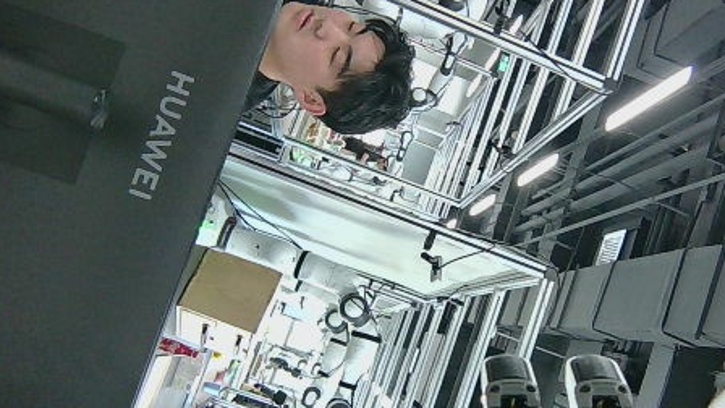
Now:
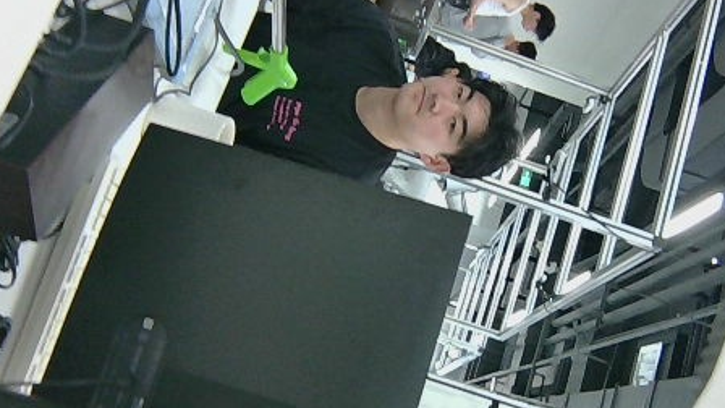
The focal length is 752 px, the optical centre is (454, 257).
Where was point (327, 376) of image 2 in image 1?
[160, 16]
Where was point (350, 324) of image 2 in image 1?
out of view
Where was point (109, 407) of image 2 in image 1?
out of view
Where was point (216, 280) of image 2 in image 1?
out of view
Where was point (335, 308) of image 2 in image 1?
out of view
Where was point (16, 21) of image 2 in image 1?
out of view
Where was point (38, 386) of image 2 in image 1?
out of view
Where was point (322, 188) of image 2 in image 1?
out of view
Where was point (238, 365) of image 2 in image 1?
out of view
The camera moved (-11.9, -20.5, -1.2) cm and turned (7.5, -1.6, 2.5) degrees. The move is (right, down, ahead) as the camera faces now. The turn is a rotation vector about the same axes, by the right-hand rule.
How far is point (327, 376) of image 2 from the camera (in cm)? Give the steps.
Same point in image 1: (160, 16)
Lens distortion: small
With the camera's turn undone = (160, 16) rotated by (-7.5, 1.6, -2.5) degrees = (185, 135)
Parallax in y = 135 - 376 = -241 px
Pixels from centre = 135 - 257 = -122 px
Depth = (focal length * move down - pixels from centre * move ahead) / parallax = (752 * (-20.5) - (-122) * (-1.2)) / (-241) = (-15416 - 146.4) / (-241) = -15562.4 / (-241) = 64.6 cm
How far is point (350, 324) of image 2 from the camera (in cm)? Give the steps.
Same point in image 1: out of view, so can't triangulate
Depth by eye ≈ 65.3 cm
